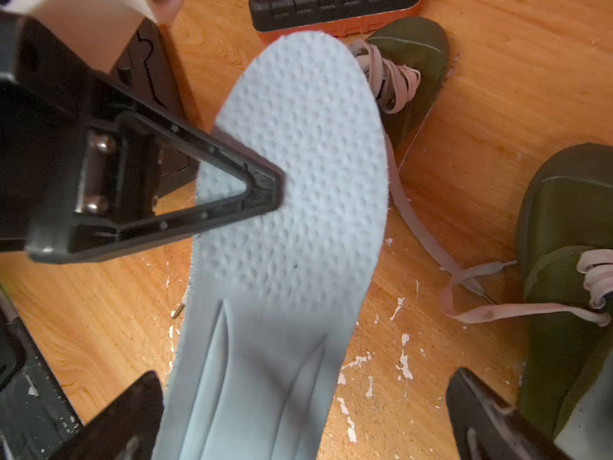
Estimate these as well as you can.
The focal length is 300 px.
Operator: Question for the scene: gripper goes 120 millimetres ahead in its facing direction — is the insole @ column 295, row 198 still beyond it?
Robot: No.
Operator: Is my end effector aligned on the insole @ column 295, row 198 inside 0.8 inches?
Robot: No.
